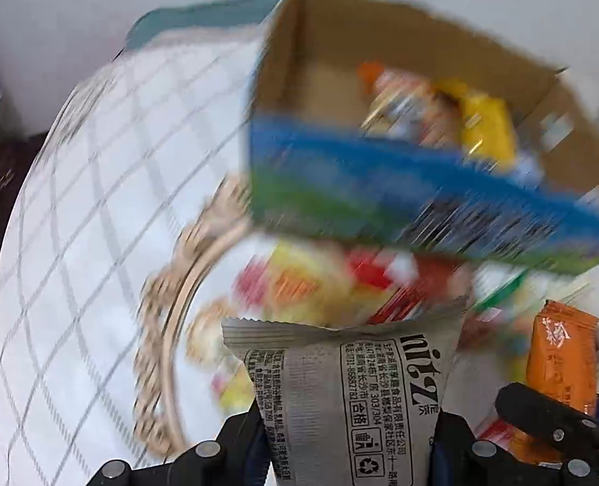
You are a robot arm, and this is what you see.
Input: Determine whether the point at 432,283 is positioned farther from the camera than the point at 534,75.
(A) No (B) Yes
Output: (A) No
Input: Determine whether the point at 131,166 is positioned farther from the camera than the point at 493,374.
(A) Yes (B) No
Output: (A) Yes
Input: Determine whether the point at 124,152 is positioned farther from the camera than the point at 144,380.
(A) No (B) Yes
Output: (B) Yes
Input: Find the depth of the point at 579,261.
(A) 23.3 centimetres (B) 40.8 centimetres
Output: (A) 23.3 centimetres
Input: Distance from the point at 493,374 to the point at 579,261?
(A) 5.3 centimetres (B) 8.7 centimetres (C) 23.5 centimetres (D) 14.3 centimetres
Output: (D) 14.3 centimetres
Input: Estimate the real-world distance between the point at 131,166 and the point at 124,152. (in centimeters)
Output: 2.4 centimetres
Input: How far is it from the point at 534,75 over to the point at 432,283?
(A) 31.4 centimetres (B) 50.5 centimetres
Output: (A) 31.4 centimetres
